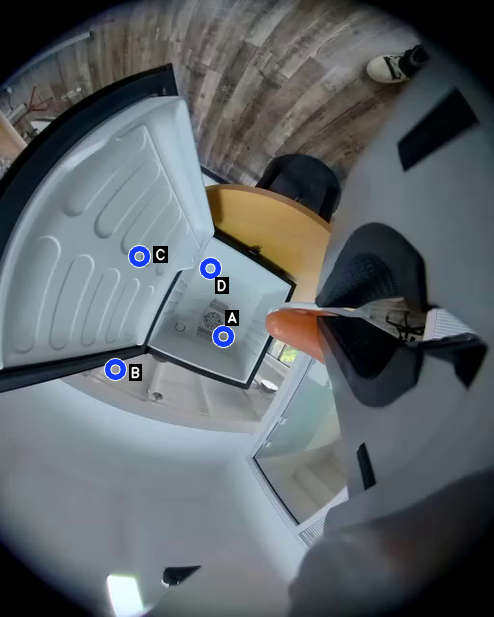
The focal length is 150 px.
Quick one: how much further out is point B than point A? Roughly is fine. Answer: 161 centimetres
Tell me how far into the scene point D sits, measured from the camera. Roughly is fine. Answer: 65 centimetres
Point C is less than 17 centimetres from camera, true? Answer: no
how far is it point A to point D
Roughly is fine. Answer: 33 centimetres
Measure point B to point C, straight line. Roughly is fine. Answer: 351 centimetres
